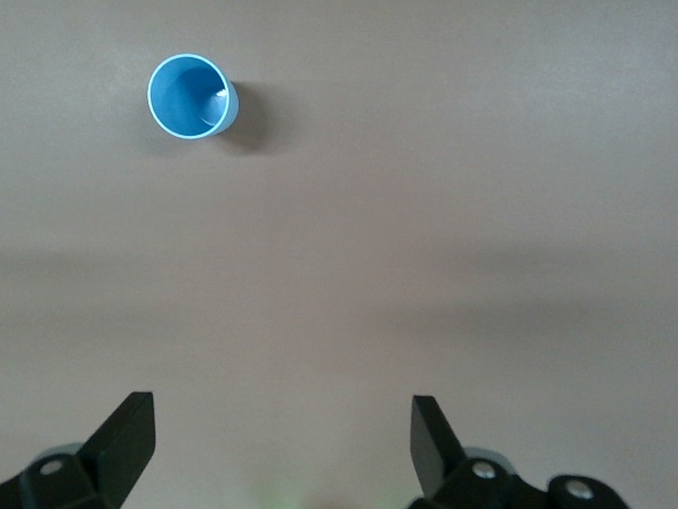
After going 620 mm forward, am I still short of the cup at (192, 98)? Return a boolean.
Answer:
False
How far is the cup at (192, 98) laterally from where the fingertips are?
Answer:
127 mm left
How should the TCP move vertically in its camera image, up or down, to point straight at the cup at (192, 98)?
Answer:
Up
